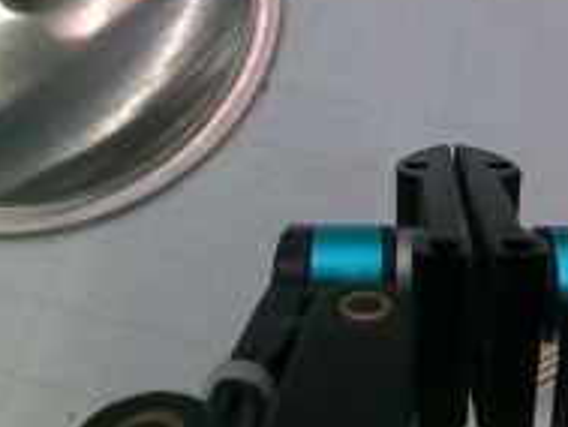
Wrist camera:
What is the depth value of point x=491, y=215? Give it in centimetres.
7.8cm.
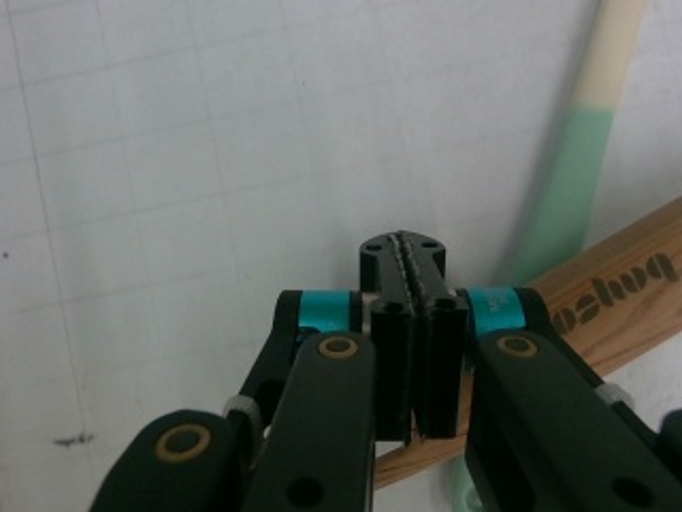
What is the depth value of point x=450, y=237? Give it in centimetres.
11.5cm.
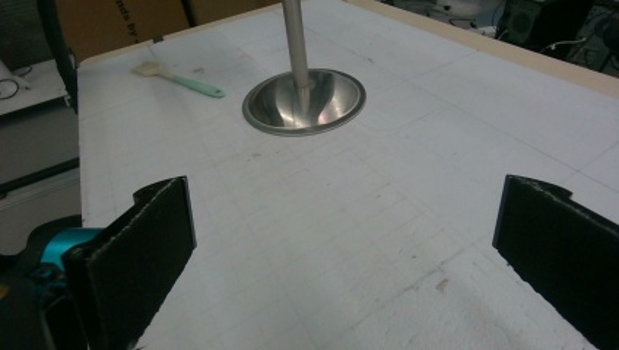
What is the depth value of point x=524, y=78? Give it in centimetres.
36.2cm.
